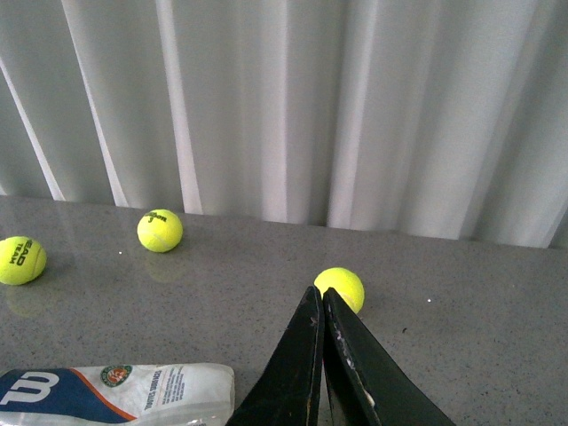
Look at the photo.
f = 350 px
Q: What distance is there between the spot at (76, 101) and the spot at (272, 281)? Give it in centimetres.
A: About 46.3cm
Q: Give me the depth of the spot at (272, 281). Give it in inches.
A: About 20.8in
